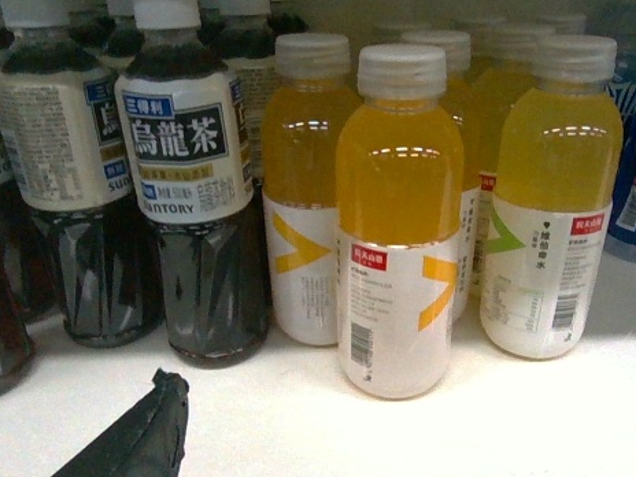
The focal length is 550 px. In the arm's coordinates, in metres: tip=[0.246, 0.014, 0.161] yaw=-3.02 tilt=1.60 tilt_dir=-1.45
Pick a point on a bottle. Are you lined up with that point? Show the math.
Bottle: pixel (561, 137)
Where the gripper would land, going straight down: below the image
Gap right in the image ≈ 0.090 m
Gap up in the image ≈ 0.197 m
Image right, in the arm's axes = (cos(yaw), sin(yaw)) = (cos(-3.02), sin(-3.02)) = (-0.993, -0.121)
Image up, in the arm's axes = (-sin(yaw), cos(yaw)) = (0.121, -0.993)
Move = gap right · image right + gap up · image up = 0.090 · (-0.993, -0.121) + 0.197 · (0.121, -0.993) = (-0.066, -0.207) m
Goal = tip + move = (0.246, 0.014) + (-0.066, -0.207) = (0.180, -0.193) m
Length of the move = √((-0.066)² + (-0.207)²) = 0.217 m
Lined up (within 0.02 m)? 0.217 ≥ 0.02, so no
